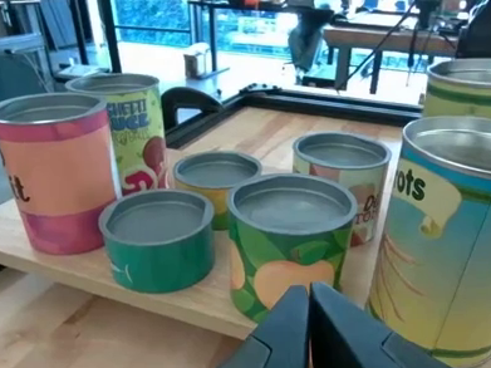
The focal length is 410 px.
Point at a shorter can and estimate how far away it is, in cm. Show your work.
Pixel: (158, 239)
Opposite edges: (105, 243), (213, 240)
Apparent span = √((213 - 105)² + (243 - 240)²) = 108 px
Real span ≈ 5.9 cm
Depth = focal length · real span / apparent span = 410 · 5.9 / 108 = 22.4 cm
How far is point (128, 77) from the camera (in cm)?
30.1
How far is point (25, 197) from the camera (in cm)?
23.7
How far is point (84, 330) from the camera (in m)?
0.263
